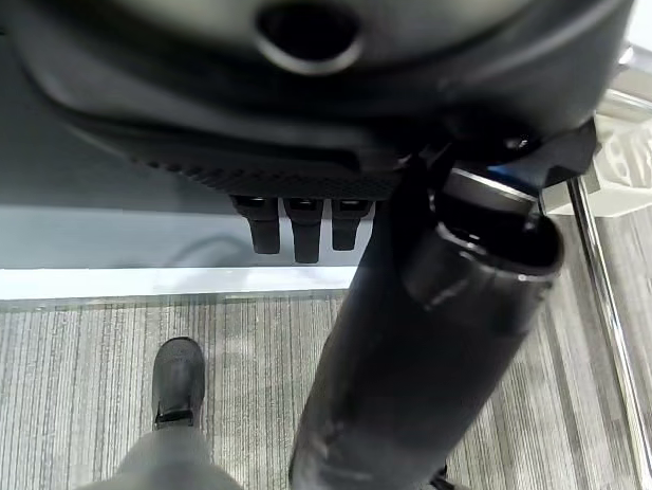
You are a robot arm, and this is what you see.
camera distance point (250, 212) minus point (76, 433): -36.6 cm.
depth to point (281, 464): 53.0 cm.
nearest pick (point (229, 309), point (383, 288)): Point (383, 288).
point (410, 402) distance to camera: 7.1 cm.
